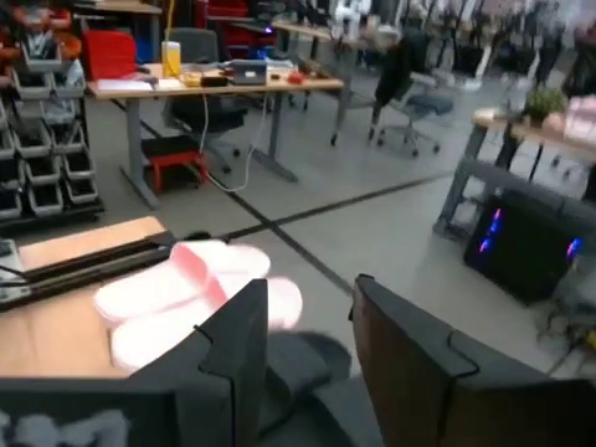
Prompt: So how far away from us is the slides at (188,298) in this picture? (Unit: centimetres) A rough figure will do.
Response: About 52 cm.

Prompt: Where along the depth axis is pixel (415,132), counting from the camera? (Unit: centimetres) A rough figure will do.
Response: About 454 cm.

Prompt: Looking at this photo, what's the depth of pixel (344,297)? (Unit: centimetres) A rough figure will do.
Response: About 215 cm.

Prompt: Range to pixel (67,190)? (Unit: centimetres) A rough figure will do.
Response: About 219 cm.

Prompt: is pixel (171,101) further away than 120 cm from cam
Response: Yes.

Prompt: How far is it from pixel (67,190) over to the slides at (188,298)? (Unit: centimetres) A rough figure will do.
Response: About 206 cm.

